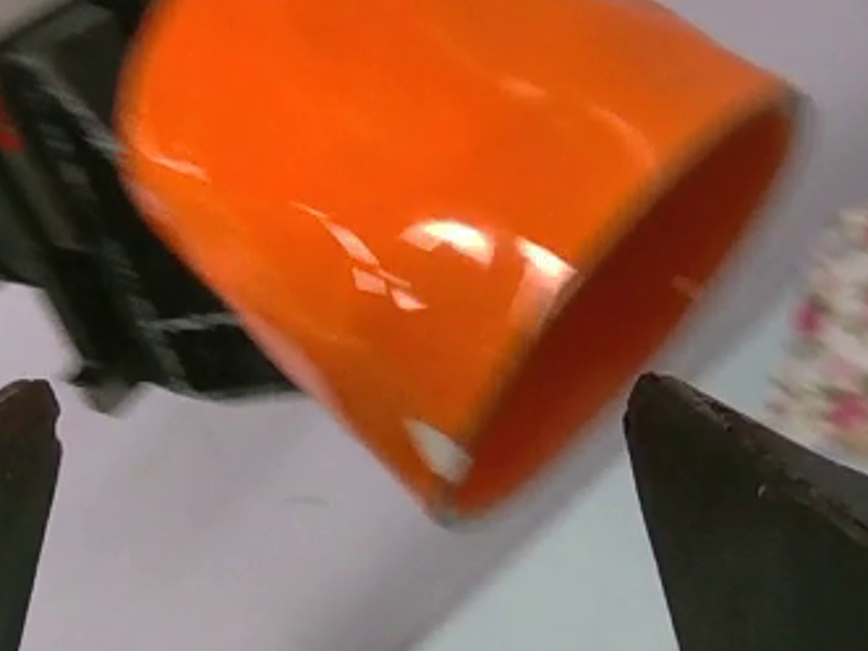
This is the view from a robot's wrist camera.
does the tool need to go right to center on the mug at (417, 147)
yes

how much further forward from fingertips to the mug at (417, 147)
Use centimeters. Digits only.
2.3

